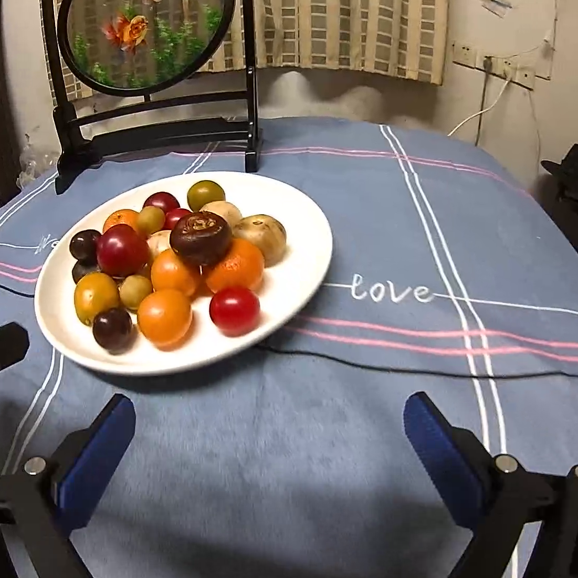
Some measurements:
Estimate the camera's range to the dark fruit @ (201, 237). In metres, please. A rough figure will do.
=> That's 0.20 metres.
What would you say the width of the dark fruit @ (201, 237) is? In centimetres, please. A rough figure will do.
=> Approximately 4 centimetres.
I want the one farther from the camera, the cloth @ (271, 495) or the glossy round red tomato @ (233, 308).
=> The glossy round red tomato is farther.
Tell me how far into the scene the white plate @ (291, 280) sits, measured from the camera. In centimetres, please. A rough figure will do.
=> 24 centimetres.
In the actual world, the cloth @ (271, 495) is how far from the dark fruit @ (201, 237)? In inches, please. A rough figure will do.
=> It comes to 6 inches.
